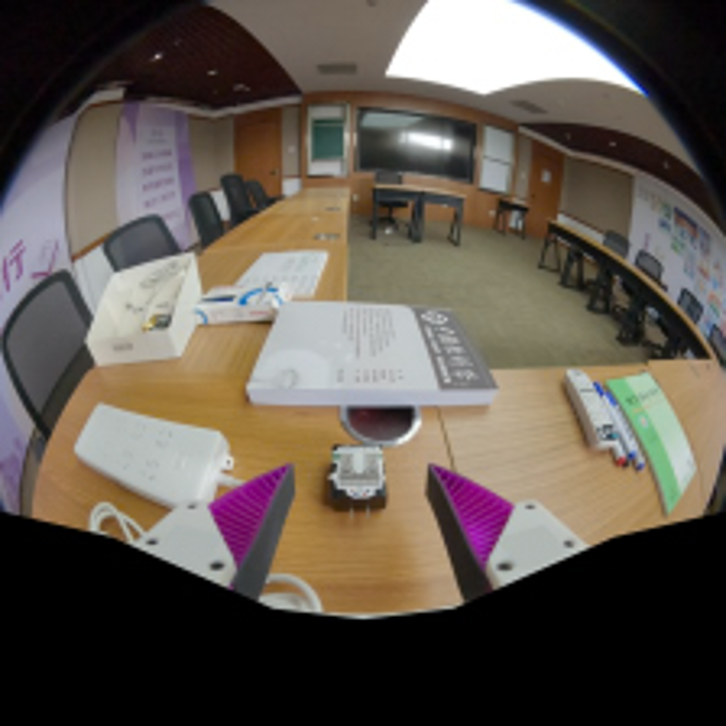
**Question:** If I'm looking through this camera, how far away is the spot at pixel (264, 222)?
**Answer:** 1.103 m

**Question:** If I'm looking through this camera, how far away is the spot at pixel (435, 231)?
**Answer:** 4.127 m

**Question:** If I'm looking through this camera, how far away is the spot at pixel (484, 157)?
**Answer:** 4.012 m

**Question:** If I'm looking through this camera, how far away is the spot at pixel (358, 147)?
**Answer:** 3.903 m

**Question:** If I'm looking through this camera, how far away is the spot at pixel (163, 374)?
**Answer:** 0.338 m

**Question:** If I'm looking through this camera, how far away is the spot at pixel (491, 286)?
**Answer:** 2.481 m

